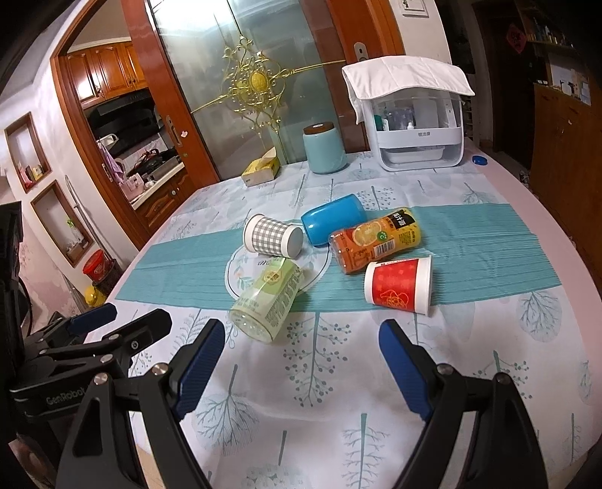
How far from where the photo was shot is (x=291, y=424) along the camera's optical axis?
0.201 meters

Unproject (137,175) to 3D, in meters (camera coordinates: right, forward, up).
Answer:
(-1.202, 1.295, 0.613)

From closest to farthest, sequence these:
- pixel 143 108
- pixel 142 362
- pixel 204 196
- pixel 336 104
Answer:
pixel 142 362 → pixel 336 104 → pixel 204 196 → pixel 143 108

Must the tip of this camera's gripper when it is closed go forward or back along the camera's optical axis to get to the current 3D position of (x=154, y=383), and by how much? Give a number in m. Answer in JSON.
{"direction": "back", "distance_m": 0.066}

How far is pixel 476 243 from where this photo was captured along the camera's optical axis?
0.296 meters

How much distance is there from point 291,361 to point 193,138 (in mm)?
883

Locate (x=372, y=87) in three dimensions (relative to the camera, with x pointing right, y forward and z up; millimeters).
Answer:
(150, 373, 367)

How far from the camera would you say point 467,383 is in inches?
2.47

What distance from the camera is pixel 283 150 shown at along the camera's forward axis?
780 millimetres

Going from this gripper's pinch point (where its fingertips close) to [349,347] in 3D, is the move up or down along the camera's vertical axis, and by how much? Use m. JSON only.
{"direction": "down", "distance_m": 0.067}

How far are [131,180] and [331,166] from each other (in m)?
1.467

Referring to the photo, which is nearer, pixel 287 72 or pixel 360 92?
pixel 360 92

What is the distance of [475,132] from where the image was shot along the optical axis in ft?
6.566

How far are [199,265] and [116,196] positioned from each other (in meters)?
1.141

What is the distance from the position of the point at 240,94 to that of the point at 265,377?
2.742 ft

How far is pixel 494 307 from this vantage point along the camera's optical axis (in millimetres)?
215

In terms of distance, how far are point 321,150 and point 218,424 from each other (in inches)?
24.72

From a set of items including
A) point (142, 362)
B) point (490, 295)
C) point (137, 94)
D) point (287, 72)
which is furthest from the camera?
point (137, 94)

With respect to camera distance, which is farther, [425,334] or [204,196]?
[204,196]

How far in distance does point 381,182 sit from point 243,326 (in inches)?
17.36

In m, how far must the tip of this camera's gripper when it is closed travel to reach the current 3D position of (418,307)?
0.156

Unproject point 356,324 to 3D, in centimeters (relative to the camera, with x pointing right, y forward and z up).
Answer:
(6.8, 27.3, -8.1)

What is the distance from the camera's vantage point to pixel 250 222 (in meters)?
0.387

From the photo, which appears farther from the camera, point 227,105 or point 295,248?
point 227,105

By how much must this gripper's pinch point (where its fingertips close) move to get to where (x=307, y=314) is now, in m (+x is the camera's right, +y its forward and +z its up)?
(0.007, 0.175, -0.038)

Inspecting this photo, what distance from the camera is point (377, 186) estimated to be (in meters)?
0.496

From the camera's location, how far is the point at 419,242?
13.23 inches
